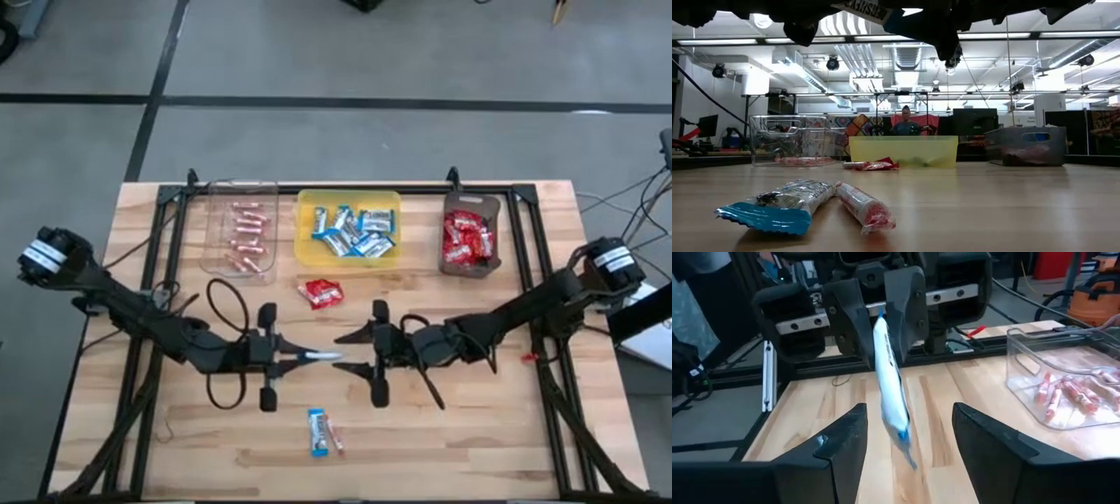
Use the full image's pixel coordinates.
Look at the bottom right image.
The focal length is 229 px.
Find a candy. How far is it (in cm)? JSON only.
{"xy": [890, 385], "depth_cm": 11.0}
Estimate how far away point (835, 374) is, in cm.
54.3
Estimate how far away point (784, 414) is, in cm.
43.6
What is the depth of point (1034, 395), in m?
0.403
